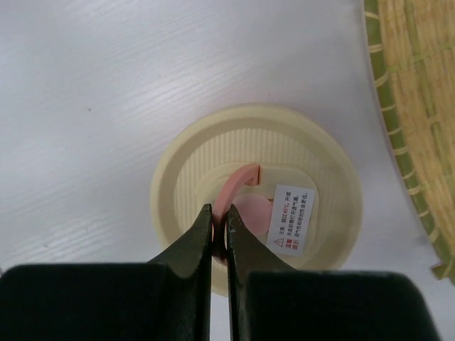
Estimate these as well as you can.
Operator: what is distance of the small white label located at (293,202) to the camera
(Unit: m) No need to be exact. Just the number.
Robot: 0.15
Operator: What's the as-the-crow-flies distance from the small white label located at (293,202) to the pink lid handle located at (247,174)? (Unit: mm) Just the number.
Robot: 32
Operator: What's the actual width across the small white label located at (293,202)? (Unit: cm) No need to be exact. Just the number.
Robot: 2
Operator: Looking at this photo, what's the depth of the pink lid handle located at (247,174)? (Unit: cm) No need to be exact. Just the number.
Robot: 14
